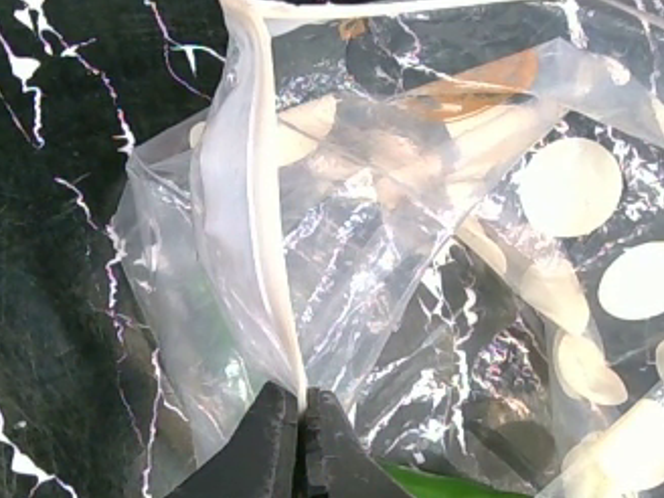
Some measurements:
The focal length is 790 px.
Q: What's nearer the camera in this picture, the spot at pixel (90,365) or the spot at pixel (341,496)? Return JSON.
A: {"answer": "spot at pixel (341,496)"}
Q: So how much further back is the spot at pixel (474,468) than the spot at pixel (292,476), then? Report lengths in m. Return JSON.
A: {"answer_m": 0.167}
Q: Along the viewing direction, how far away is the spot at pixel (146,201)? Report lengths in m. Return JSON.
A: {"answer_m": 0.250}
Q: Q: distance between the spot at pixel (341,496) and the spot at pixel (146,201)? Report lengths in m. Return JSON.
A: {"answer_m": 0.174}
Q: How far is the spot at pixel (84,405) from me, looking through this camera? Report lengths in m. Return JSON.
A: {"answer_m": 0.236}
Q: How far is the spot at pixel (505,391) from me, looking through this camera? Report lengths in m. Return JSON.
A: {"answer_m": 0.280}
